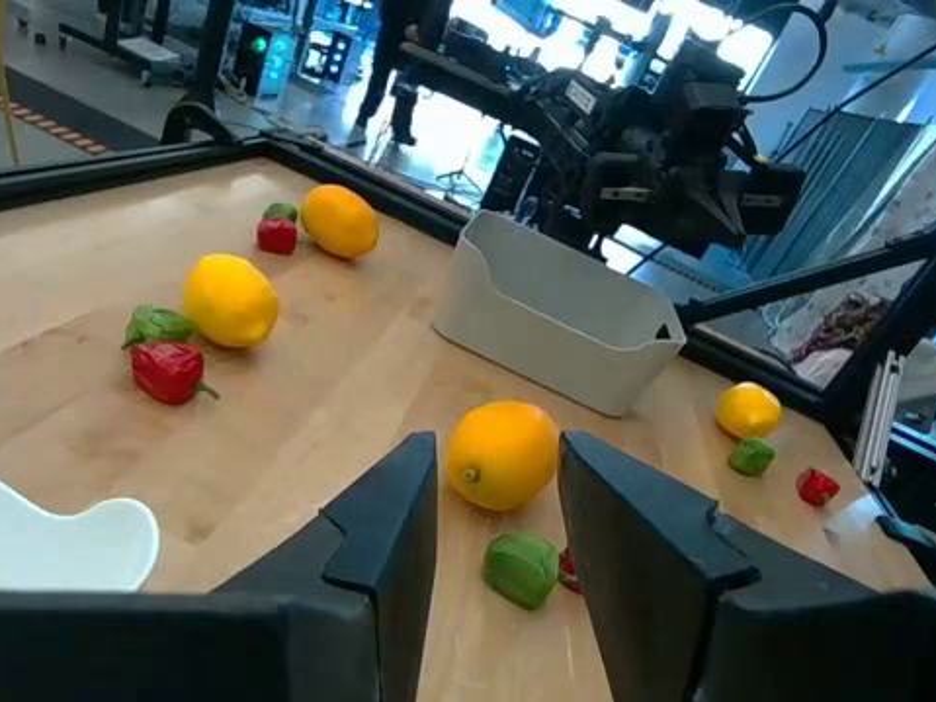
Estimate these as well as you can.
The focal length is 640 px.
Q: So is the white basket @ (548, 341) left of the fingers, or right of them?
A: Right.
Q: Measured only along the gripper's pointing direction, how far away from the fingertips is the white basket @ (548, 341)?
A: Around 14.4 inches.
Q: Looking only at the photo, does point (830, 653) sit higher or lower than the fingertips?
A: Lower.
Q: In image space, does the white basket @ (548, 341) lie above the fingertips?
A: Yes.
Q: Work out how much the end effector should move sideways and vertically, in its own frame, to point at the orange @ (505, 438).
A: Right 0.9 inches; down 3.7 inches.
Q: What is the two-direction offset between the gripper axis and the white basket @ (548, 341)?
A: Right 2.9 inches; down 3.9 inches.
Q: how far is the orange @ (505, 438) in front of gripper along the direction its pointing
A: Around 7.7 inches.
